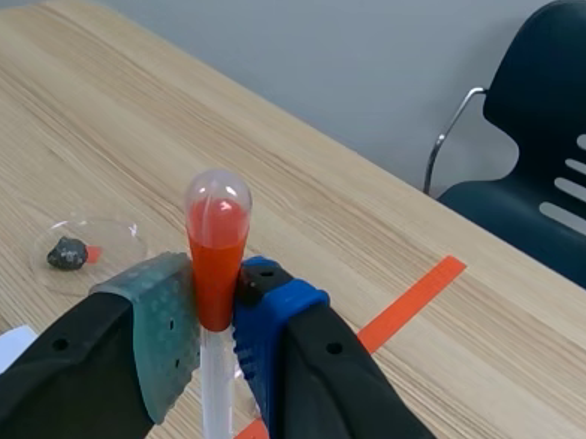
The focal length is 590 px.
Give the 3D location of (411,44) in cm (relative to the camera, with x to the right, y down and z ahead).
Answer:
(21.3, -31.6, 109.1)

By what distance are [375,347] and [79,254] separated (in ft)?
0.781

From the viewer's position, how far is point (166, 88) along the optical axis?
2.262 feet

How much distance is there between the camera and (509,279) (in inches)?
20.95

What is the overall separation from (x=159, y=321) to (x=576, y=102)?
1.035 metres

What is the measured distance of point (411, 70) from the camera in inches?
44.20

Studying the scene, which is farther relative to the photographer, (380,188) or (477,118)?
(477,118)

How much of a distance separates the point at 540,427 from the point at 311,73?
2.872 ft

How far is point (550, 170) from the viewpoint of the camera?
3.578ft

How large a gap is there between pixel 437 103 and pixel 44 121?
30.40 inches

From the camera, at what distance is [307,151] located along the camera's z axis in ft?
2.089

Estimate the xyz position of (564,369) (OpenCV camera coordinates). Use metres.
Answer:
(0.215, 0.120, 0.462)

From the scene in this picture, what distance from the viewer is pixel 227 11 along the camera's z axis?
1.101m

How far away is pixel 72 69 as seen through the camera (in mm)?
690

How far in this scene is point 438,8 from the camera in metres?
1.043

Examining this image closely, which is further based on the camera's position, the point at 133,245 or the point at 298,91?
the point at 298,91

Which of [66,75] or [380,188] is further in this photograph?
[66,75]

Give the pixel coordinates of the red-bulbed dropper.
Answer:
(219, 256)
